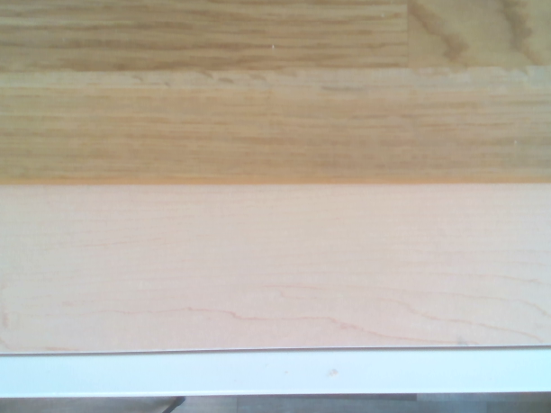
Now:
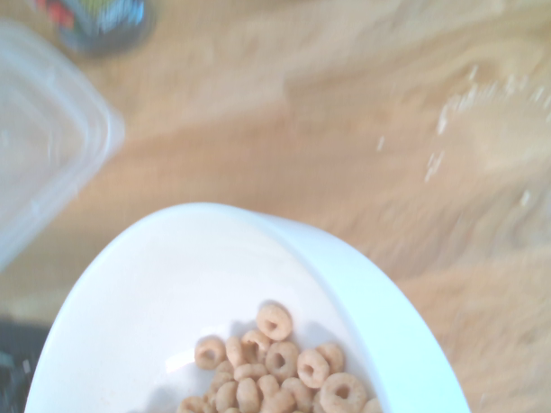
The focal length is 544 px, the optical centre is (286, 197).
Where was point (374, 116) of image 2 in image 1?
out of view
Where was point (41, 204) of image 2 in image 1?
out of view
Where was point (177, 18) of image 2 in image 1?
out of view
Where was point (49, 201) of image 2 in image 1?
out of view
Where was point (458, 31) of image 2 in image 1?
out of view
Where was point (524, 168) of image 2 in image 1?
out of view
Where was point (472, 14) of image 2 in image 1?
out of view
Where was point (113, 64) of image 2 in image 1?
out of view
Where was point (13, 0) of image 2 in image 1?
out of view
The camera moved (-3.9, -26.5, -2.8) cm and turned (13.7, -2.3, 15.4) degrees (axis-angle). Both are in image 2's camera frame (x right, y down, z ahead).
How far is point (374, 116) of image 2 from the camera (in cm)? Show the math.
In image 1: out of view, so can't triangulate
Depth: about 34.8 cm
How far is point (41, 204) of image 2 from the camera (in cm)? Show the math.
In image 1: out of view, so can't triangulate
Depth: about 35.5 cm
